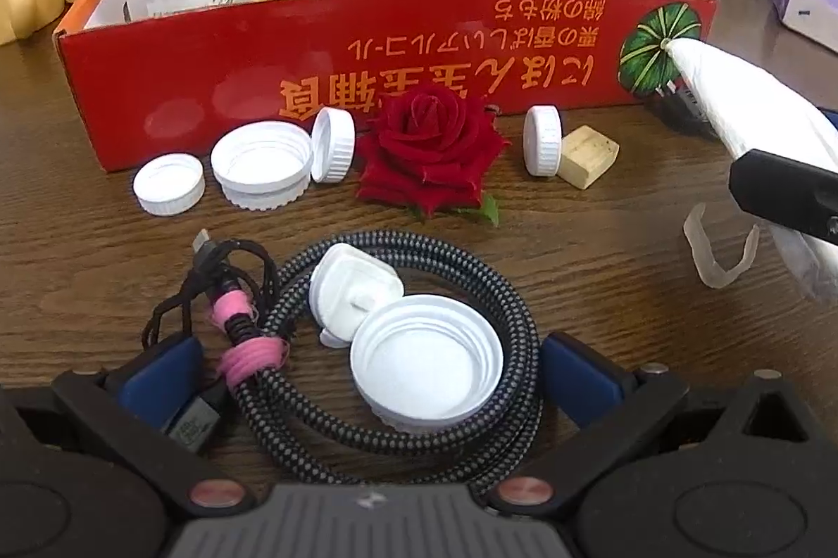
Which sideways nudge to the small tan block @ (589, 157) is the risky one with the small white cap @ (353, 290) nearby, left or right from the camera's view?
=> left
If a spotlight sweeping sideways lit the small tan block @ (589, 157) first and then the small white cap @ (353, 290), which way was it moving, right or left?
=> left
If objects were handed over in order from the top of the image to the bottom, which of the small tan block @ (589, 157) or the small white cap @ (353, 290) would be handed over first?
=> the small tan block
